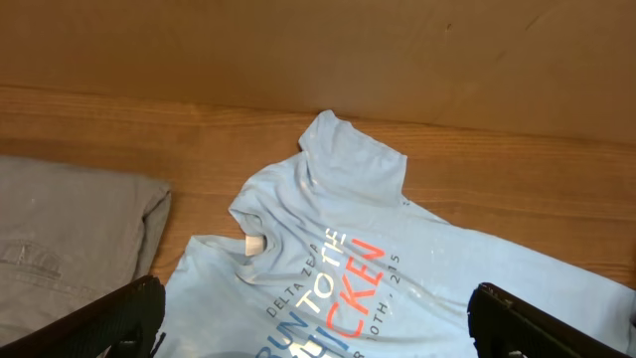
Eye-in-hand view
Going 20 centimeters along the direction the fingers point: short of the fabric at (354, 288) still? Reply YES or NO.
YES
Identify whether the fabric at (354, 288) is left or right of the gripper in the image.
right
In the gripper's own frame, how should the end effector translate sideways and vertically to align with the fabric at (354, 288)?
right by 5.3 centimeters, then down by 29.5 centimeters
